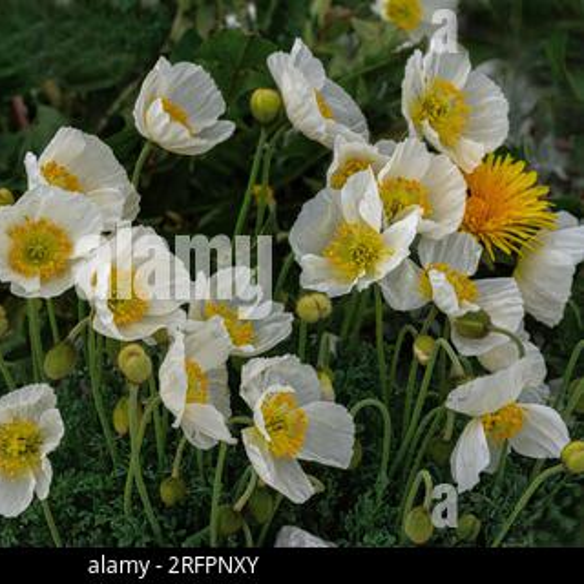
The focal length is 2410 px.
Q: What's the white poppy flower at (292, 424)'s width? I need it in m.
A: approximately 0.042 metres
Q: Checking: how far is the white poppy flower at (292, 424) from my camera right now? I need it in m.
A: approximately 0.713 metres
